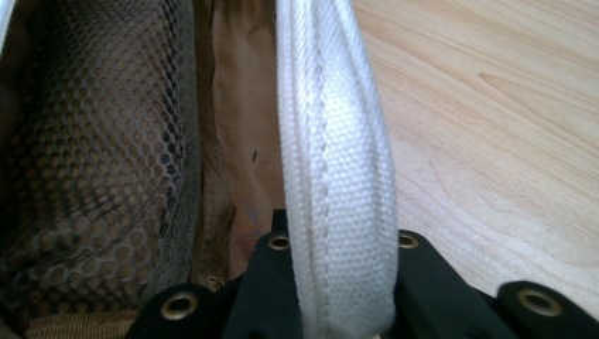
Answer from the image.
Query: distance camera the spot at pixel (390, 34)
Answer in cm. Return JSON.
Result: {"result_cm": 18}
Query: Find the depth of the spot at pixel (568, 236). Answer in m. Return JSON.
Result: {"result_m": 0.13}
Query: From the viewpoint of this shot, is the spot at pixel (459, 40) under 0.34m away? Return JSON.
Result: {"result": true}
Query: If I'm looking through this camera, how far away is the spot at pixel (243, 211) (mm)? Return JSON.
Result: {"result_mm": 138}
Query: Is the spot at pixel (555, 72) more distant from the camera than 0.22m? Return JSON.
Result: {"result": false}
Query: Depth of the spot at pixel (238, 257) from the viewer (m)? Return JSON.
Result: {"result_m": 0.13}
